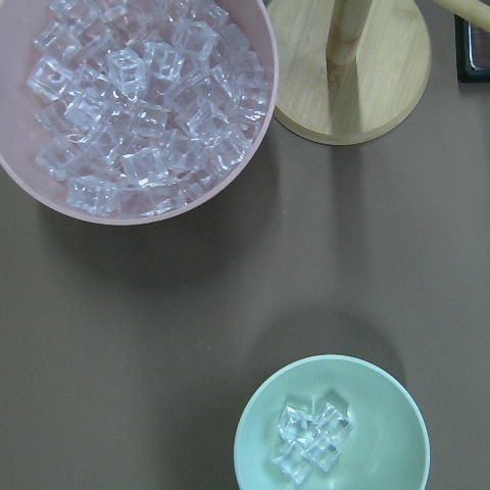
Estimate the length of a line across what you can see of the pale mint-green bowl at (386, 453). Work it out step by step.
Real size ≈ 13.1 cm
Opposite edges: (239, 422), (424, 422)
Size in the image = 424 - 239 = 185 px
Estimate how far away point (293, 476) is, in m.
0.373
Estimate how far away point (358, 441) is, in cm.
38.1
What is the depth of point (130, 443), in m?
0.384
